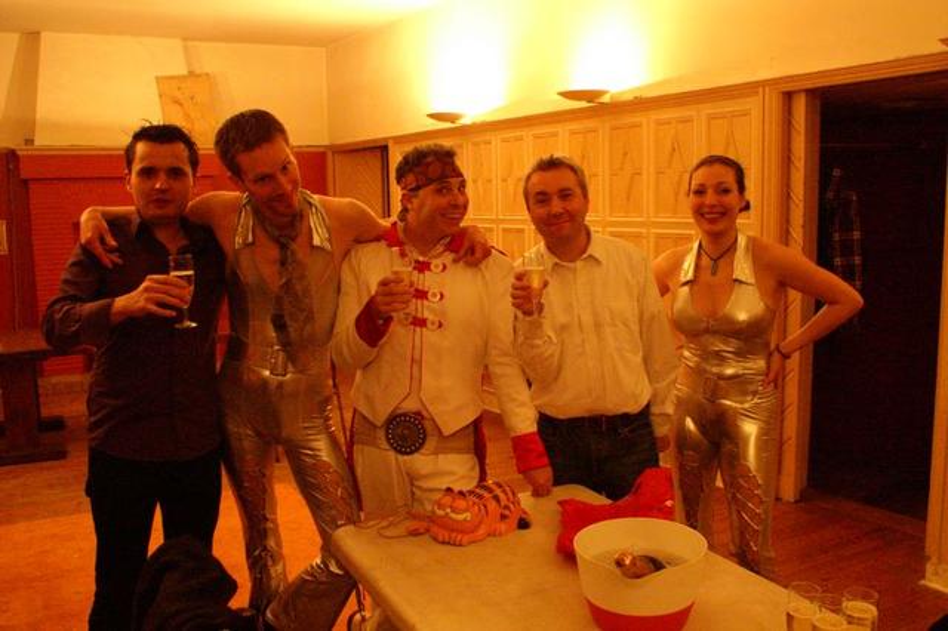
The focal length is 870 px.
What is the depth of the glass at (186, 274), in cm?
205.0
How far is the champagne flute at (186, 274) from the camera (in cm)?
205.0
